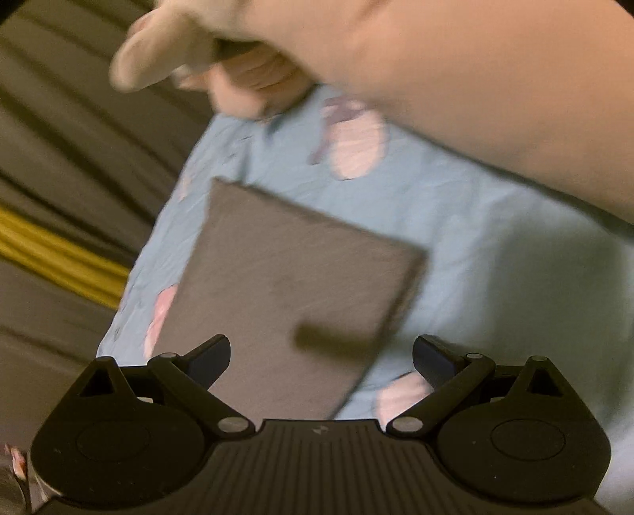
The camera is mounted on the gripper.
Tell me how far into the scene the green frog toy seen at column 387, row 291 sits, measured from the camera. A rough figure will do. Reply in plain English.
I can't see the green frog toy here.
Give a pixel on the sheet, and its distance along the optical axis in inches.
column 495, row 285, 5 inches
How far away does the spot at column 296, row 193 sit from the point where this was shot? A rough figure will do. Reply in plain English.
It's 10 inches away.
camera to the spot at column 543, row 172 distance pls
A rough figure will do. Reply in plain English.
It's about 4 inches away.
